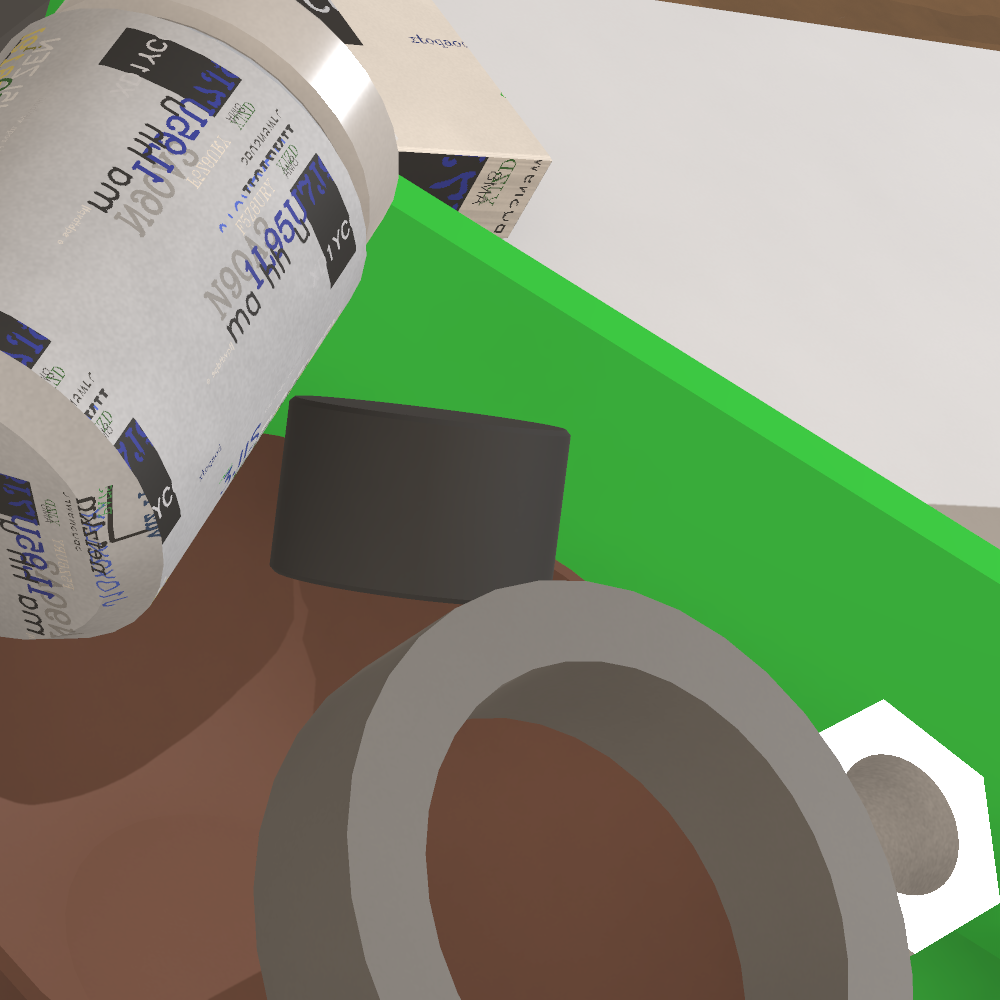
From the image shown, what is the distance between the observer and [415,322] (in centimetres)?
62.4

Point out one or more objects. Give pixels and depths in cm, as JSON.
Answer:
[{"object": "jar", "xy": [162, 276], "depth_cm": 47.3}]

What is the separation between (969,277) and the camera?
0.877 meters

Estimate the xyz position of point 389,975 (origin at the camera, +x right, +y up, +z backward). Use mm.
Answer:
(-15, -63, -438)

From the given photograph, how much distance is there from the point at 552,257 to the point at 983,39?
6.830 feet

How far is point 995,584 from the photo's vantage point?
612mm

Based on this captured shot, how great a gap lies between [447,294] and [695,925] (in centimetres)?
13.1

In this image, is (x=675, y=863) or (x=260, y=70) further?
(x=675, y=863)

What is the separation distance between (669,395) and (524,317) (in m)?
0.031

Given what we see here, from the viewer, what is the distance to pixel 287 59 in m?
0.504

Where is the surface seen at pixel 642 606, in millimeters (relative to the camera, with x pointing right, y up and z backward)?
(21, -16, -493)

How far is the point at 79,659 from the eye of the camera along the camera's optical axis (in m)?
0.566

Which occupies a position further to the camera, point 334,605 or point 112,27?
point 334,605

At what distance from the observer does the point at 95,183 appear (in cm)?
47.5

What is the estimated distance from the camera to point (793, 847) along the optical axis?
499 mm

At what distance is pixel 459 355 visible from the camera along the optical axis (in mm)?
624

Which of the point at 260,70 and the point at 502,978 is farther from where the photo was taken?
the point at 502,978

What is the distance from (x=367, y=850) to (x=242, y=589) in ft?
0.487
